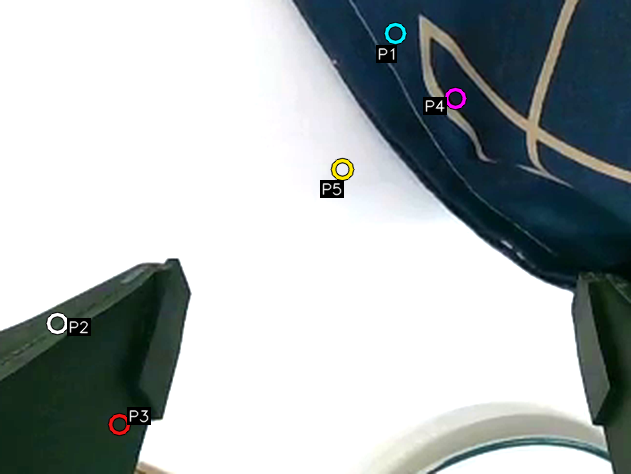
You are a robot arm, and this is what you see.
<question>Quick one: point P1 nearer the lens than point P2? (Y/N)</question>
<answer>N</answer>
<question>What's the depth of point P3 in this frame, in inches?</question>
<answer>About 5.2 inches</answer>
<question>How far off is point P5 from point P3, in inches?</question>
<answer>About 7.2 inches</answer>
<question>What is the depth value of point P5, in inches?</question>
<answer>About 11.9 inches</answer>
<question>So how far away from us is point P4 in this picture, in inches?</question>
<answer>About 11.2 inches</answer>
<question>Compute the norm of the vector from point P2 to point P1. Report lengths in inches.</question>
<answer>About 7.7 inches</answer>
